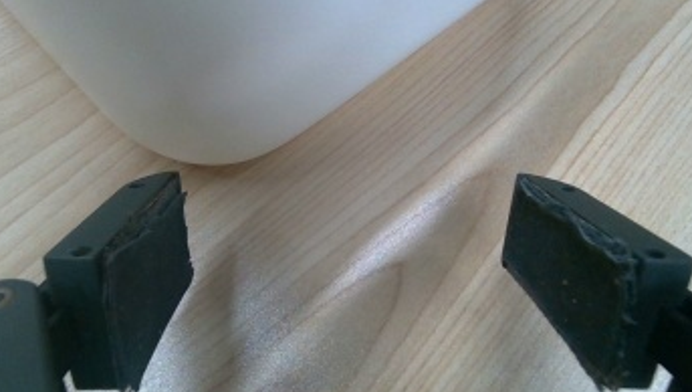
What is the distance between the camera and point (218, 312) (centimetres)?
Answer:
Approx. 11.4 cm
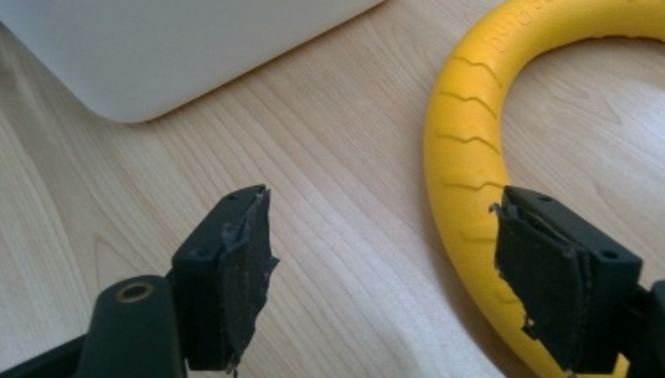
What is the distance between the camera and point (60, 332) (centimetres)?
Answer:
Approx. 19.7 cm
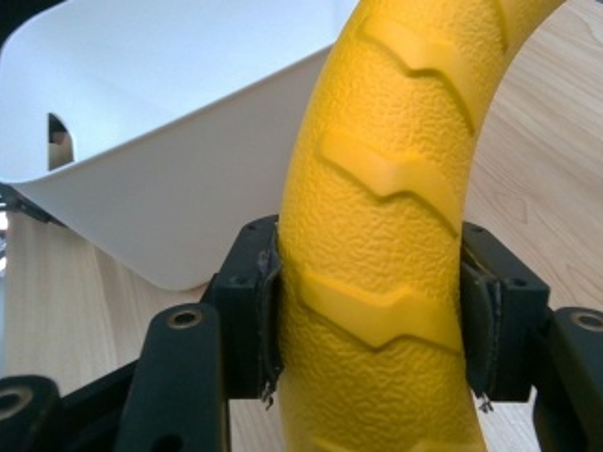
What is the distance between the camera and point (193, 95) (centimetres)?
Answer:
Approx. 37.4 cm
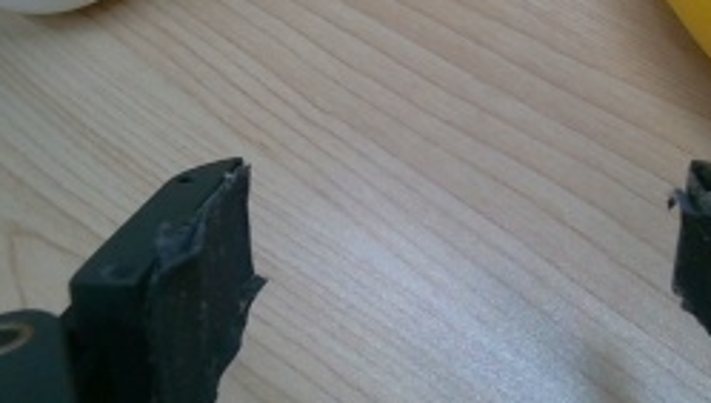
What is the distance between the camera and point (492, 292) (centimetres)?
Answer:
Approx. 13.9 cm
